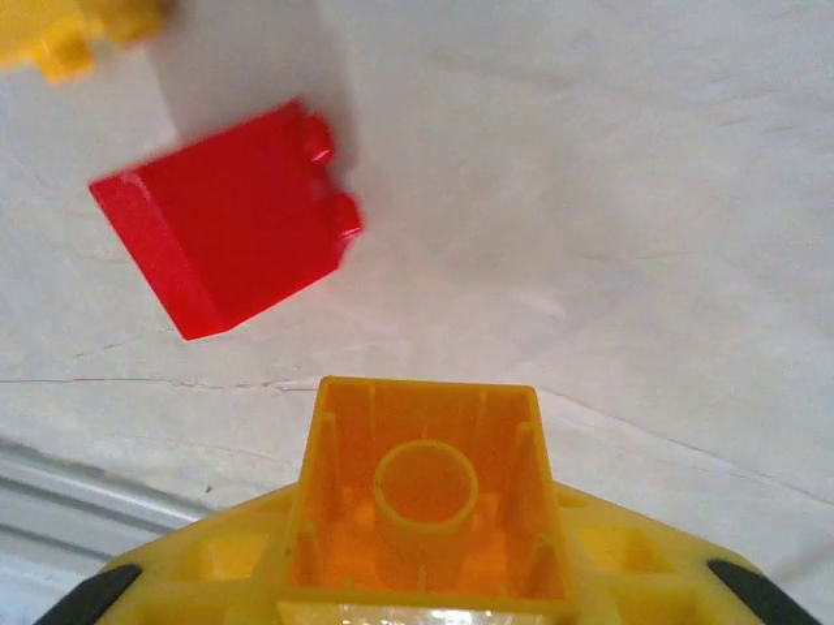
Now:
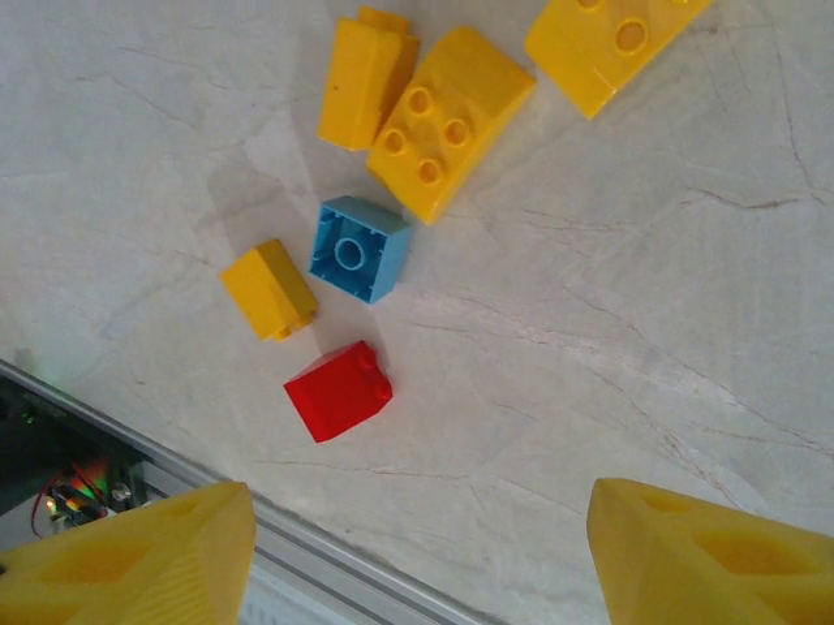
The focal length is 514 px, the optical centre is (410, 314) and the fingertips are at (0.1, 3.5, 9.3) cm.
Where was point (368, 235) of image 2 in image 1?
out of view
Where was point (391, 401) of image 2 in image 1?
[357, 245]
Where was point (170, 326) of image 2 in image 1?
out of view
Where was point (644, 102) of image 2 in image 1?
out of view
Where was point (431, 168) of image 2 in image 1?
out of view
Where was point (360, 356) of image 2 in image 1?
[304, 128]
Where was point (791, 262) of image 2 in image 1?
out of view
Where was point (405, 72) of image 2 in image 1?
out of view
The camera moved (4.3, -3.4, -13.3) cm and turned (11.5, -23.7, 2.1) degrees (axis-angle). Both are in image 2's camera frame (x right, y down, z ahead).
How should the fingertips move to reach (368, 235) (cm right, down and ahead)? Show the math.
Same point in image 1: out of view, so can't triangulate
Depth ≈ 20.5 cm
Right of the camera = (x - centre x) · depth / focal length = (368 - 410) · 20.5 / 514 = -1.7 cm
Down from the camera = (y - centre y) · depth / focal length = (235 - 314) · 20.5 / 514 = -3.2 cm
From the fingertips = (right, down, depth) - fingertips = (-1.7, -3.2, 20.5) - (0.1, 3.5, 9.3) = (-1.8, -6.7, 11.2) cm
If I closed now, would that point be between the fingertips? no
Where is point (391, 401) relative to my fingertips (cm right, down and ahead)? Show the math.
Same point in image 1: (357, 245)
Lens distortion: small
Corrected for the turn = (357, 245) rotated by (-11.5, 23.7, -2.1) degrees = (575, 347)
Parallax in x = 575 - 391 = 184 px
Pixels from centre = 575 - 410 = 165 px
Depth = (focal length · move right - pixels from centre · move ahead) / parallax = (514 · 4.3 - 165 · (-13.3)) / 184 = (2210.2 - (-2194.5)) / 184 = 4404.7 / 184 = 23.9 cm
Right of the camera = (x - centre x) · depth / focal length = (391 - 410) · 23.9 / 514 = -0.9 cm
Down from the camera = (y - centre y) · depth / focal length = (401 - 314) · 23.9 / 514 = 4.0 cm
From the fingertips = (right, down, depth) - fingertips = (-0.9, 4.0, 23.9) - (0.1, 3.5, 9.3) = (-1.0, 0.5, 14.6) cm
If I closed now, would that point be between the fingertips? no
